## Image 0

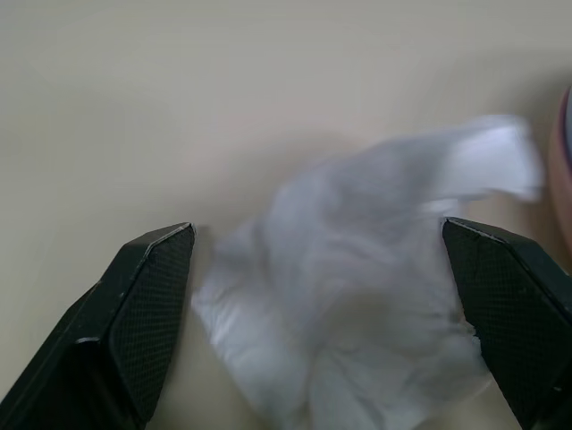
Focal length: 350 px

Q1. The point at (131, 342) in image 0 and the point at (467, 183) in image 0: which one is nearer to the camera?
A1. the point at (131, 342) in image 0

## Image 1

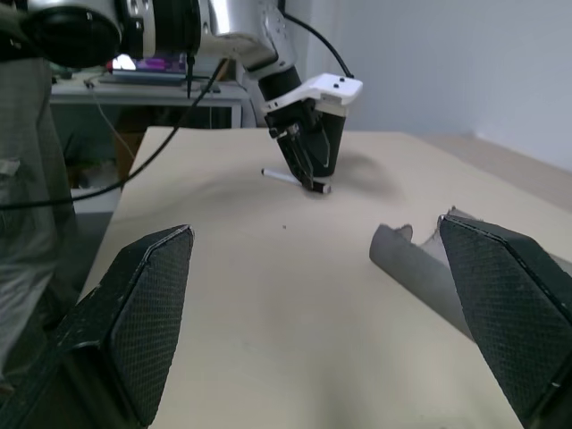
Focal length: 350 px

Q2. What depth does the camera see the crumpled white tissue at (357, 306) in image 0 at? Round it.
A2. 3 inches

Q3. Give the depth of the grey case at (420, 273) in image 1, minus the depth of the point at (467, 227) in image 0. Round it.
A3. 8 inches

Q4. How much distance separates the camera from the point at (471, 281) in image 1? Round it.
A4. 3 inches

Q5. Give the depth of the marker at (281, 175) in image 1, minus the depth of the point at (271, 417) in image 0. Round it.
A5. 16 inches

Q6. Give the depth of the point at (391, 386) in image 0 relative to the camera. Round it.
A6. 3 inches

